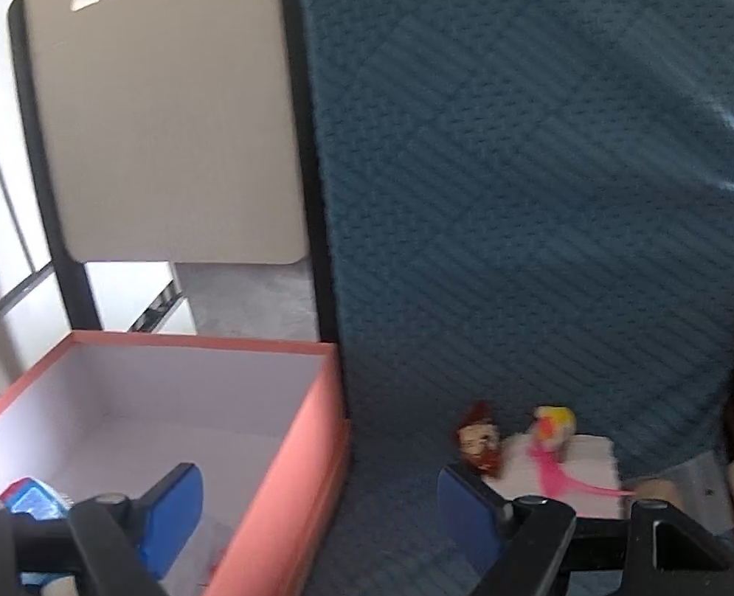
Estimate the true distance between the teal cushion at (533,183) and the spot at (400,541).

roughly 295 mm

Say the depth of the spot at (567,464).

Approximately 412 mm.

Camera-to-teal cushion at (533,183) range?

372 mm, roughly.

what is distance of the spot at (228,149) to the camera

The depth is 434 mm.

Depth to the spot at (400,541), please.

It's roughly 408 mm from the lens.

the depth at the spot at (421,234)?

I'd say 406 mm.

